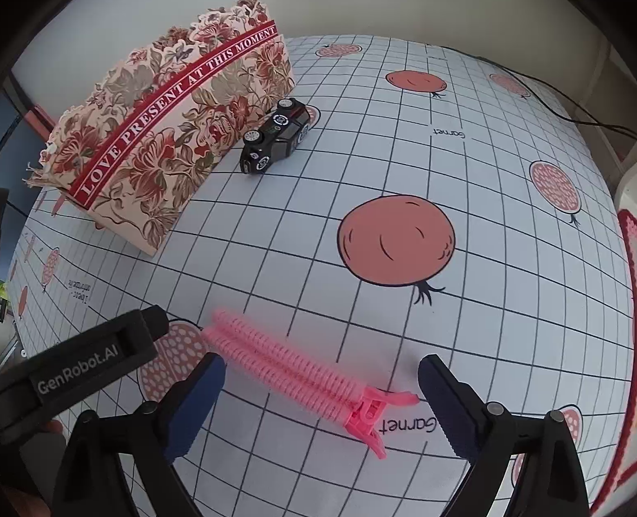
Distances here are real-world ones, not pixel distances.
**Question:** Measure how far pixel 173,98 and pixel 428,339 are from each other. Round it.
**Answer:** About 22 centimeters

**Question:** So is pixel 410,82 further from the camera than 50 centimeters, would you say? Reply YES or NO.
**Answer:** NO

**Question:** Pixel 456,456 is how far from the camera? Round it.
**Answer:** About 9 centimeters

